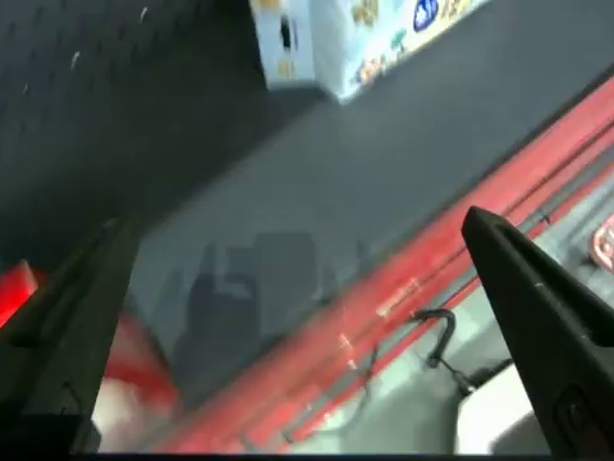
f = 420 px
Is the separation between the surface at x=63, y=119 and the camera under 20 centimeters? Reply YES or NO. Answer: NO
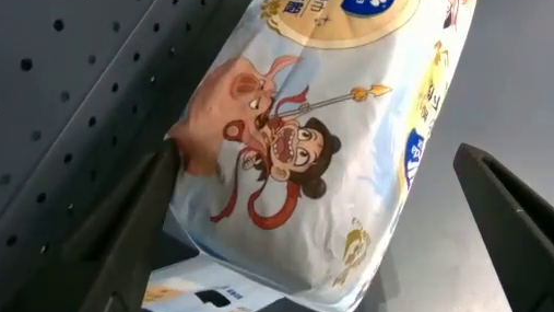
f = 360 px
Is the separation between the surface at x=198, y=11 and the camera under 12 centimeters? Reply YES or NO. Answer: NO
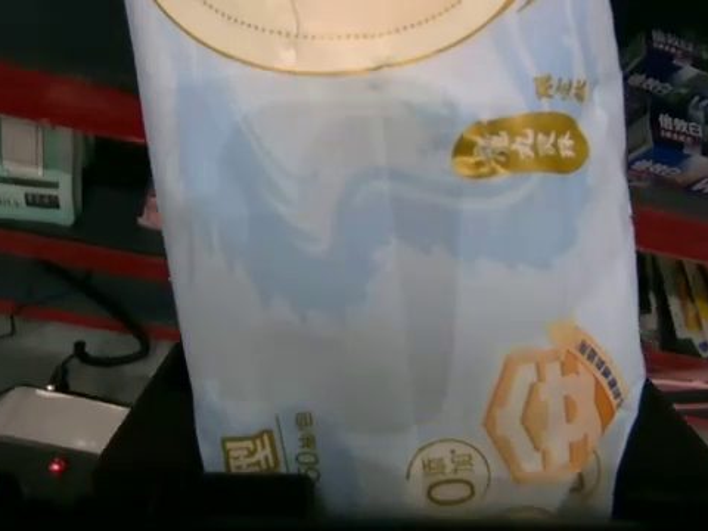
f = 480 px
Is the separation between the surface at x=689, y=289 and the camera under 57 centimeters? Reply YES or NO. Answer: NO
